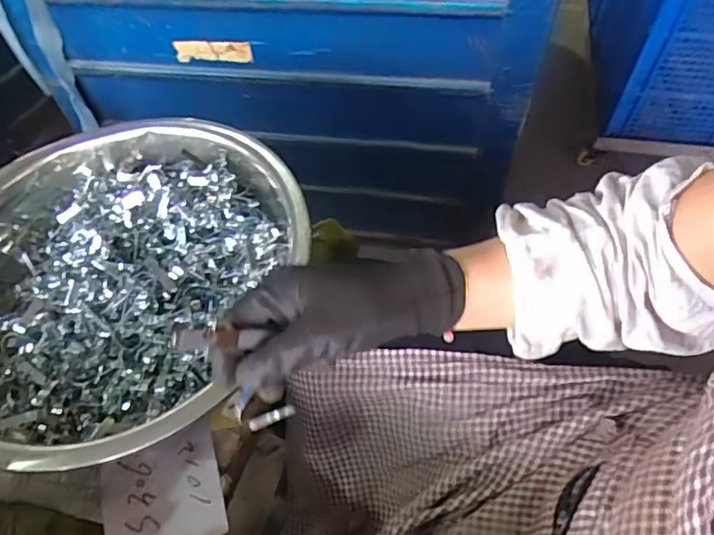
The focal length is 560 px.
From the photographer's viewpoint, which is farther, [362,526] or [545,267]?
[362,526]

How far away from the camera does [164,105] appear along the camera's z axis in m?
0.98

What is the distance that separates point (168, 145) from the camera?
2.080ft

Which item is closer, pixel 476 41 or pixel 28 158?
pixel 28 158

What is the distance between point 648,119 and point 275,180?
3.974 feet

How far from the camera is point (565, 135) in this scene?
1816 mm

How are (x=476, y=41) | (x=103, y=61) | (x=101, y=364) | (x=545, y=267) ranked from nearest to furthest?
(x=545, y=267)
(x=101, y=364)
(x=476, y=41)
(x=103, y=61)

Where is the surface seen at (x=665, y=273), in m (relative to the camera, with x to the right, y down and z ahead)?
(0.193, 0.004, 0.365)

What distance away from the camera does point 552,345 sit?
16.47 inches

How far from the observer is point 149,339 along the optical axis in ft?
1.65

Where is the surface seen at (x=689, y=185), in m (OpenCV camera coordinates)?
(0.202, -0.050, 0.356)

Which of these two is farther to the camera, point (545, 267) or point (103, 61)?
point (103, 61)

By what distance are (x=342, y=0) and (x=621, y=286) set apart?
0.58m

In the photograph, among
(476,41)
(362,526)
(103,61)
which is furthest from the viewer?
(103,61)

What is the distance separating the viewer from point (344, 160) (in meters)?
1.03

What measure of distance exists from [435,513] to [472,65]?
63.0 centimetres

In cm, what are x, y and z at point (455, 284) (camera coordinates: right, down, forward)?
(6.3, 1.1, 36.2)

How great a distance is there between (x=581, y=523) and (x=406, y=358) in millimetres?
178

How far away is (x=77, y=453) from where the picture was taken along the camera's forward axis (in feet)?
1.31

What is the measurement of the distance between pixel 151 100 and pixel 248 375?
2.630 feet

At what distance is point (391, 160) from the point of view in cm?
101.0

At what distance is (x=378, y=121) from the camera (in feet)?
3.05

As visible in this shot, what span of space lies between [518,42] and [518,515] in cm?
62.5
